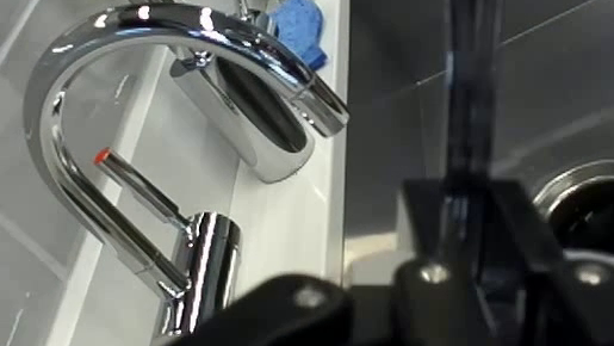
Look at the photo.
Please determine whether the point at (501, 261) is closer to the camera than the point at (115, 340). (yes/no)
yes
Need depth of the point at (572, 31) from the camera.
The estimated depth of the point at (572, 31) from the camera is 0.859 meters.
what's the real distance the point at (389, 323) to the point at (192, 265)
The straight-line distance between the point at (389, 323) and the point at (192, 265) is 0.367 meters.
What's nearer the camera in this picture, the point at (192, 265) or the point at (389, 323)?
Looking at the point at (192, 265) and the point at (389, 323), the camera sits closer to the point at (389, 323).
Estimate the distance from the camera to the point at (522, 177).
The distance from the camera to the point at (522, 177) is 0.767 meters.
Determine whether the point at (237, 209) is located at a distance greater than 1.5 meters from the camera. (yes/no)
no
